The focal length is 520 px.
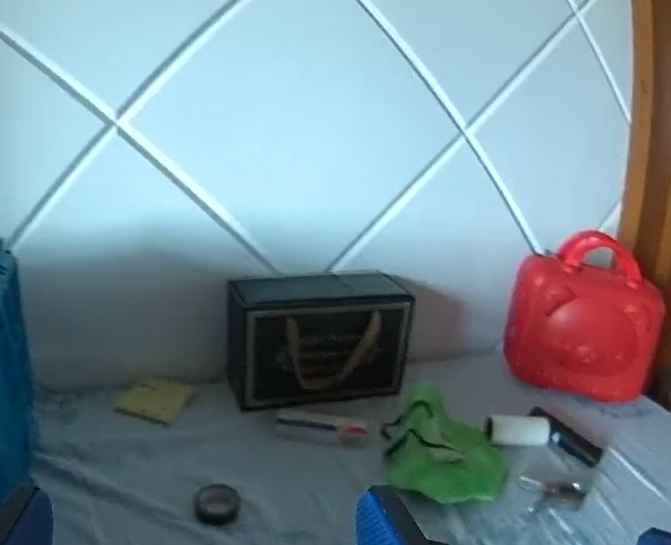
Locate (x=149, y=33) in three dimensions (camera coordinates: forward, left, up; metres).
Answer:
(0.681, 0.248, 0.361)

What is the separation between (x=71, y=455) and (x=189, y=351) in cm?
28.4

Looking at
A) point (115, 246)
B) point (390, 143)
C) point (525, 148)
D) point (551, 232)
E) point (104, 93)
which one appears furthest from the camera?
point (551, 232)

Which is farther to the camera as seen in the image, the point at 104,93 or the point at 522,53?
the point at 522,53

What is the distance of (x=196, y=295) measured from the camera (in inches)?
32.69

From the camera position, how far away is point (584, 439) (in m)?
0.757

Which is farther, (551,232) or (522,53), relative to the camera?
(551,232)

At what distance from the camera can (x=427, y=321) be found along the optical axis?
3.333ft

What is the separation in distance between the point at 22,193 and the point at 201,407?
0.436 m

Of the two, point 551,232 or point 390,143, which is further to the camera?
point 551,232

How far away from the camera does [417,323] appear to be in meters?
1.009

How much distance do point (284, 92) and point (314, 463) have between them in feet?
1.813

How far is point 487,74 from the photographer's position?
2.979 feet

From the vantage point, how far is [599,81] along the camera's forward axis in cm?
101.1

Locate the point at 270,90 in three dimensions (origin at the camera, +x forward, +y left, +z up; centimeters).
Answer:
(77.6, 8.8, 28.3)

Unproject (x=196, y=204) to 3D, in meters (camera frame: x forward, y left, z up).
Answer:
(0.787, 0.210, 0.108)

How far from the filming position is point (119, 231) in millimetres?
751

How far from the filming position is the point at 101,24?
0.650 metres

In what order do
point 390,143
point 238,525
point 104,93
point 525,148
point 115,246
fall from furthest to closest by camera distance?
point 525,148 > point 390,143 > point 115,246 > point 104,93 > point 238,525

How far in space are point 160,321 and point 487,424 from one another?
0.553 m

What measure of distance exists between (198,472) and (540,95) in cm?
92.5

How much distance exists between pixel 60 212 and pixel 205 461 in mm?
429

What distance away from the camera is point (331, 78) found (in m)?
0.807
